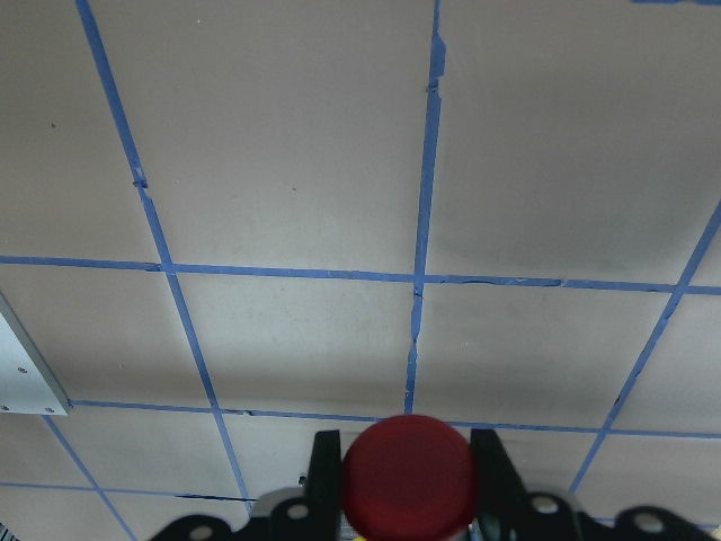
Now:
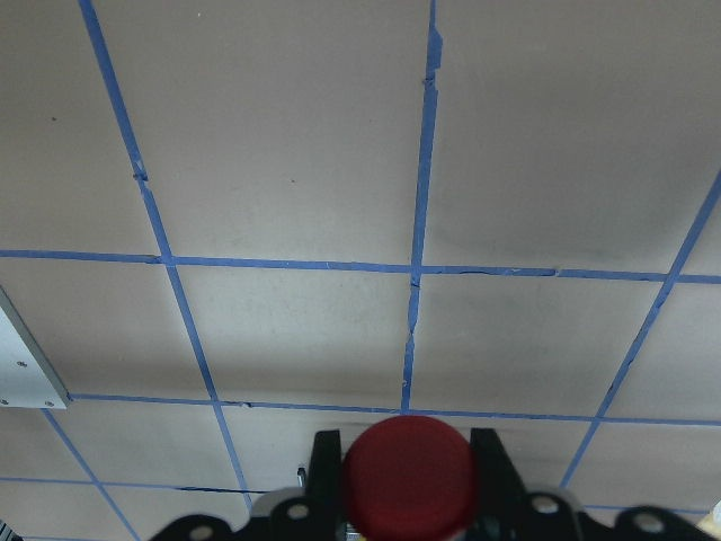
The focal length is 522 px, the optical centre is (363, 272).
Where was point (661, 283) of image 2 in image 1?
[670, 294]
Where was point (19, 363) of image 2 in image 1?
[20, 369]
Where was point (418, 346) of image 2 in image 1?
[421, 356]
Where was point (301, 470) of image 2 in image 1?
[302, 478]
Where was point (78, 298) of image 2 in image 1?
[78, 305]
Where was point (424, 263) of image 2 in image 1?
[427, 272]
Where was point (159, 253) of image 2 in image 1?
[159, 260]
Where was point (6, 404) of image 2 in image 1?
[6, 410]
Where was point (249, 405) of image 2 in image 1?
[250, 413]
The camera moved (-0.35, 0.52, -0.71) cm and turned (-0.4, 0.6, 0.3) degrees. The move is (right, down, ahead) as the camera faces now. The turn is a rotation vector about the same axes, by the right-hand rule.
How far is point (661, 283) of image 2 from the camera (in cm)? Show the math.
In image 1: (670, 294)
Lens distortion: small
Corrected for the turn = (670, 294) rotated by (0.4, -0.6, -0.3) degrees = (663, 289)
Disparity in y = 289 − 283 = 6 px, too small to triangulate
Depth by eye ≈ 49.5 cm
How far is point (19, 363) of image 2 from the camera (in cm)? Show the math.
In image 1: (20, 369)
Lens distortion: small
Corrected for the turn = (20, 369) rotated by (0.4, -0.6, -0.3) degrees = (13, 368)
Disparity in x = 13 − 19 = -6 px, too small to triangulate
Depth by eye ≈ 61.8 cm
